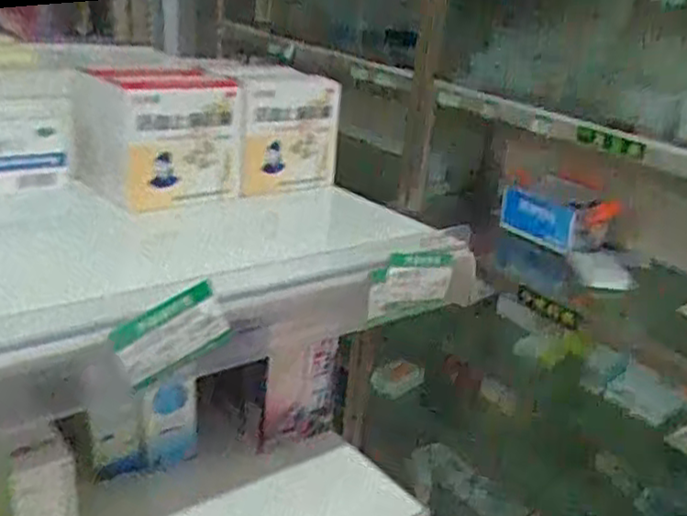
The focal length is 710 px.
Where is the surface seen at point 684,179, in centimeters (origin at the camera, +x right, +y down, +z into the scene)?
(73.6, -16.9, 153.3)

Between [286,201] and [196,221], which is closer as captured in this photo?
[196,221]

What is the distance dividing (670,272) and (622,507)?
1.739ft

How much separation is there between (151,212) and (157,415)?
18.8cm

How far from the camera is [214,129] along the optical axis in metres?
0.544

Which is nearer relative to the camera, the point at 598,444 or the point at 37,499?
the point at 37,499

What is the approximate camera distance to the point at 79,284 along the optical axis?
0.569 m

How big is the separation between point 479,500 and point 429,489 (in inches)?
5.61

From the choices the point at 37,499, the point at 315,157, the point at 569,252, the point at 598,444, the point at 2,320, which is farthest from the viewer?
the point at 569,252

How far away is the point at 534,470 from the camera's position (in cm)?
153.2

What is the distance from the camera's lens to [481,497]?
1.636 m

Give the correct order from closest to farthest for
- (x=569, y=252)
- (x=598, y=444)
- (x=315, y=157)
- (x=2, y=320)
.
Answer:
(x=2, y=320) < (x=315, y=157) < (x=598, y=444) < (x=569, y=252)

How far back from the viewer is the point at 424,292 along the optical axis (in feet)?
1.642

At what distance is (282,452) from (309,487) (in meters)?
0.044

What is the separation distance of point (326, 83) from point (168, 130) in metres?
0.169

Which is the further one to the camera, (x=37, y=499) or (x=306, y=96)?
(x=306, y=96)

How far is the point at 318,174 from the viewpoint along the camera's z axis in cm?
63.3

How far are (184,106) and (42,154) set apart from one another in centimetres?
11.7

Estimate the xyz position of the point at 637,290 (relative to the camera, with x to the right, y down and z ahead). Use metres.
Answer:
(0.643, 0.071, 1.558)

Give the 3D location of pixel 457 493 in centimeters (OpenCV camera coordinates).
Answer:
(27.5, 56.9, 171.9)

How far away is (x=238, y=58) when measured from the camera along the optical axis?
74.1 centimetres

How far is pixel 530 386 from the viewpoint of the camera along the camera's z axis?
63.93 inches

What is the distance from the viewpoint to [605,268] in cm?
173.7
